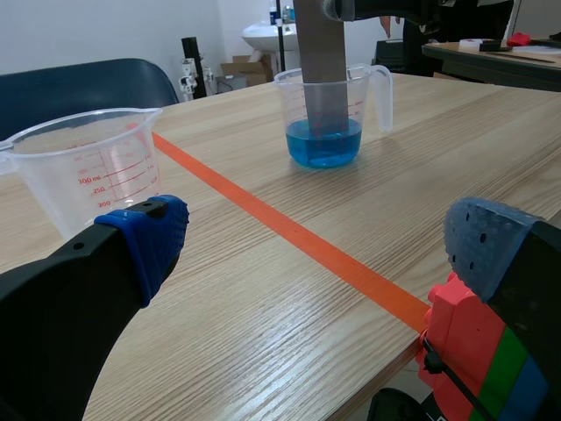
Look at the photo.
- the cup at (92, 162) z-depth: 205 millimeters.
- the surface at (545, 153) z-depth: 347 millimeters.
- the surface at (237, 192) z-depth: 322 millimeters.
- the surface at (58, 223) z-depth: 233 millimeters.
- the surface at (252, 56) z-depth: 2315 millimeters.
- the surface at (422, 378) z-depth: 156 millimeters.
